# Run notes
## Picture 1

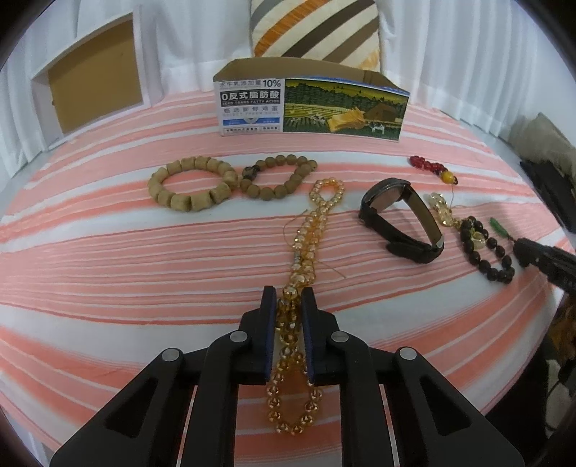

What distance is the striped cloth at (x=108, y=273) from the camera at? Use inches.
5.0
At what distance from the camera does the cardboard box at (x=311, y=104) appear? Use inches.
9.9
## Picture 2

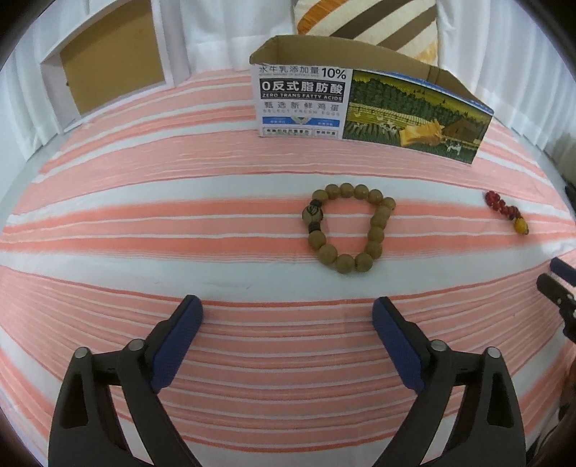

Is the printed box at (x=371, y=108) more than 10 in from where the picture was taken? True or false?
False.
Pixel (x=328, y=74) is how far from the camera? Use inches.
5.9
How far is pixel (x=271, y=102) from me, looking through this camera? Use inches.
7.1
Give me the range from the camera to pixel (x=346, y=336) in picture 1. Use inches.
2.9
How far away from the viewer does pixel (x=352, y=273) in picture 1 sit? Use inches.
5.5
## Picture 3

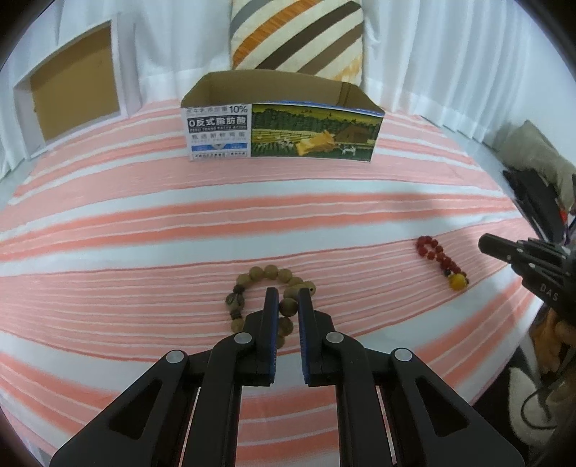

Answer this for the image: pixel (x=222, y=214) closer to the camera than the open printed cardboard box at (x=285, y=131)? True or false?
True.
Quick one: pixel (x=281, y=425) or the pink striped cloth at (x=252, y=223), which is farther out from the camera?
pink striped cloth at (x=252, y=223)
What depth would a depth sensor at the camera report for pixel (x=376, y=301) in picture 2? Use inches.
4.1
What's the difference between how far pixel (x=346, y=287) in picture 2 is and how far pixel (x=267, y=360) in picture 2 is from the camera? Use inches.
0.9
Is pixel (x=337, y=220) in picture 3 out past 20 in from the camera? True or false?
False.
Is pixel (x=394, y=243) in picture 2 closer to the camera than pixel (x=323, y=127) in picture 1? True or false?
True.
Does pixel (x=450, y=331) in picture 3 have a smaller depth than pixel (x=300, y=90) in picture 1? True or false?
True.
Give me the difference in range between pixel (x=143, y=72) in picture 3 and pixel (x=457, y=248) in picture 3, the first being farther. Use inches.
7.1
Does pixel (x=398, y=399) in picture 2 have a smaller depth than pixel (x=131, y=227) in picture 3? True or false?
True.
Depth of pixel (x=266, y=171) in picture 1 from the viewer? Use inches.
8.5
